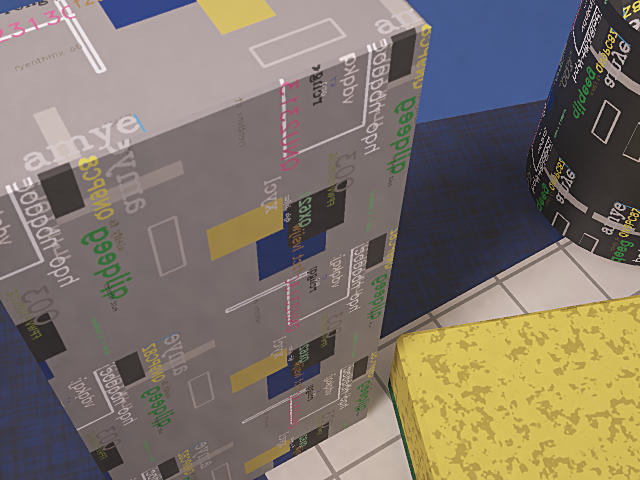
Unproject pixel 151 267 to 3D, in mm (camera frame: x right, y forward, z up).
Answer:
(-32, 158, -5)

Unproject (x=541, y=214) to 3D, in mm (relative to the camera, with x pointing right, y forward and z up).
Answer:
(94, 350, 11)

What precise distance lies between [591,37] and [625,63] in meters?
0.018

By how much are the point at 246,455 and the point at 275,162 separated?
136 mm

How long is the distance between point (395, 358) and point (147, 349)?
11.9cm

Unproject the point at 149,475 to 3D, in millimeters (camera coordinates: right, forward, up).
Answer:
(-48, 232, -67)

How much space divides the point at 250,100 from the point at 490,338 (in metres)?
0.163

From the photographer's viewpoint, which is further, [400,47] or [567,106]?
[567,106]

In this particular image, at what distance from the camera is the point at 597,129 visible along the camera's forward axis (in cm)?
28.9

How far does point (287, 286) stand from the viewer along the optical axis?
0.192 metres

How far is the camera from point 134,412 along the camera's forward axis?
0.653ft

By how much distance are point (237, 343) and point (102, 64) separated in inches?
3.28

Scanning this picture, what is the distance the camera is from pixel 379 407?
29.8cm

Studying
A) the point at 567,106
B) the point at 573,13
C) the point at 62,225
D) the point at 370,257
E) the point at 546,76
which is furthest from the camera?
the point at 573,13

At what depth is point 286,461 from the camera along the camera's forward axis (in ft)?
0.937

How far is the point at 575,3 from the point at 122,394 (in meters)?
1.584

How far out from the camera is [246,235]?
0.167 m

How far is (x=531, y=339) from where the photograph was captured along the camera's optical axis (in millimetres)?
274

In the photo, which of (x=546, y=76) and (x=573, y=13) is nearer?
(x=546, y=76)

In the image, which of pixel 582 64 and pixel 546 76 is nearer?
pixel 582 64

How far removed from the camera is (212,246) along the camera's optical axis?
16.4 cm

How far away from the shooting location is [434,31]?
5.050ft

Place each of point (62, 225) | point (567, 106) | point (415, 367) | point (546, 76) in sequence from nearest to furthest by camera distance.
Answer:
point (62, 225) → point (415, 367) → point (567, 106) → point (546, 76)
